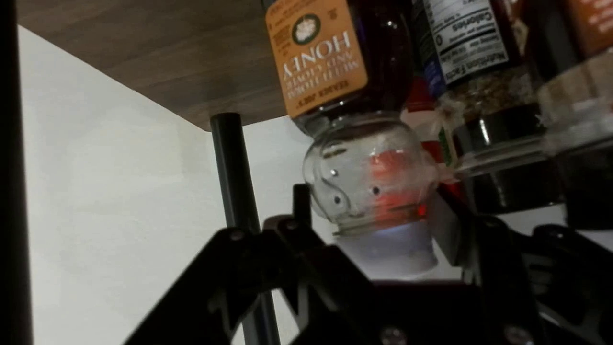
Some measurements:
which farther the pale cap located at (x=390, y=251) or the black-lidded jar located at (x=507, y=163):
the black-lidded jar
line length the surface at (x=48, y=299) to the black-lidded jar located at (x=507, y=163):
23 inches
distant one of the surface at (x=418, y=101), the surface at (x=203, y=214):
the surface at (x=203, y=214)
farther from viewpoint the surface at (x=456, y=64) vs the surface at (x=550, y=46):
the surface at (x=456, y=64)
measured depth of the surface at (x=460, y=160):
7 inches
